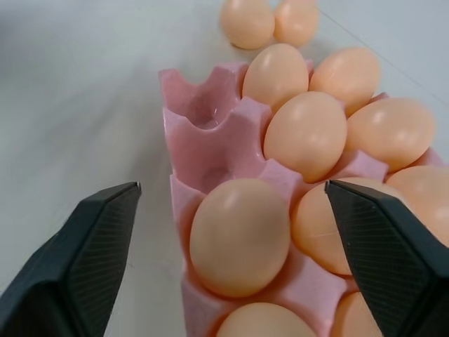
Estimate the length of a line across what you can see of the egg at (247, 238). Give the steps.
True size ≈ 3.6 cm
Endpoints: (190, 238), (290, 238)
Size in the image = 290 - 190 = 100 px
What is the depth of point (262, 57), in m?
0.150
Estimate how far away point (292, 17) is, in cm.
18.7
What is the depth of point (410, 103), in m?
0.133
